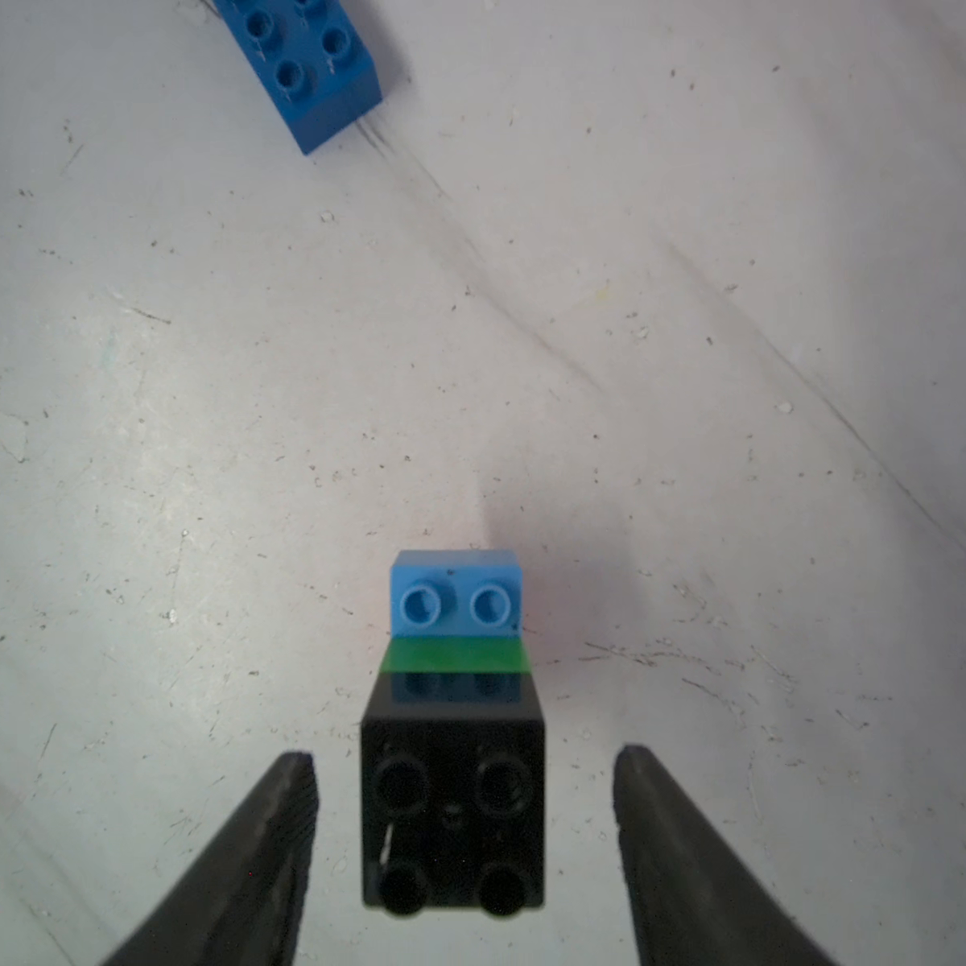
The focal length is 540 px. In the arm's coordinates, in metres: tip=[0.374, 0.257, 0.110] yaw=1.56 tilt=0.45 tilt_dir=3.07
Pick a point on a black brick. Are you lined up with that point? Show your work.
Black brick: at (451, 802)
Going straight down, the gripper lands at: (461, 782)
Gap right in the image ≈ -0.002 m
Gap up in the image ≈ -0.002 m
Image right, in the arm's axes = (cos(yaw), sin(yaw)) = (cos(1.56), sin(1.56)) = (0.011, 1.000)
Image up, in the arm's axes = (-sin(yaw), cos(yaw)) = (-1.000, 0.011)
Move = gap right * image right + gap up * image up = -0.002 * (0.011, 1.000) + (-0.002) * (-1.000, 0.011) = (0.002, -0.002) m
New position = tip + move = (0.374, 0.257) + (0.002, -0.002) = (0.376, 0.255) m
Length of the move = sqrt(0.002^2 + (-0.002)^2) = 0.003 m
Lined up (within 0.02 m)? 0.003 < 0.02, so yes
